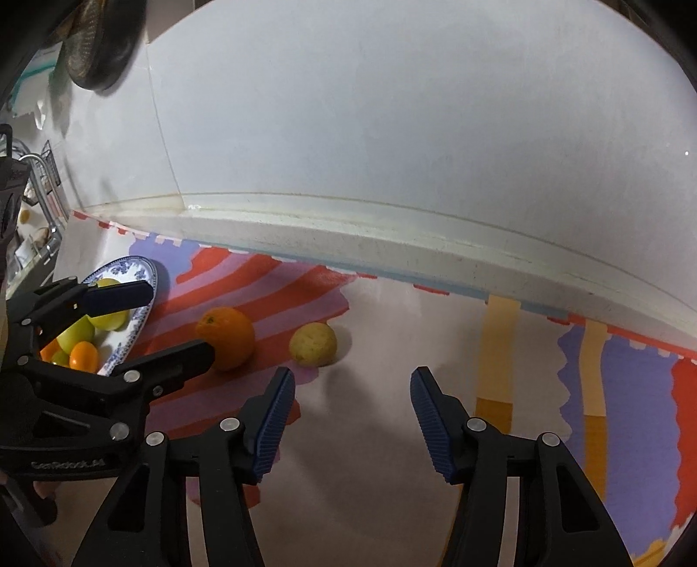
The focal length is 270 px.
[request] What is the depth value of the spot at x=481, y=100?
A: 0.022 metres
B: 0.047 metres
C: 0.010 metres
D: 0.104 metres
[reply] D
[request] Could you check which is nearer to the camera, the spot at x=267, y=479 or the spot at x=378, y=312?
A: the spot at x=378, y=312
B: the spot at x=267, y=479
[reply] B
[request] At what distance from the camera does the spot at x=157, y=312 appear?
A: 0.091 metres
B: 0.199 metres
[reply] B
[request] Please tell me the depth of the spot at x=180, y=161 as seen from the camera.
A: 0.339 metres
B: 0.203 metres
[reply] B
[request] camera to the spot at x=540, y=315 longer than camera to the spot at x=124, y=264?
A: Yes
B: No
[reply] B
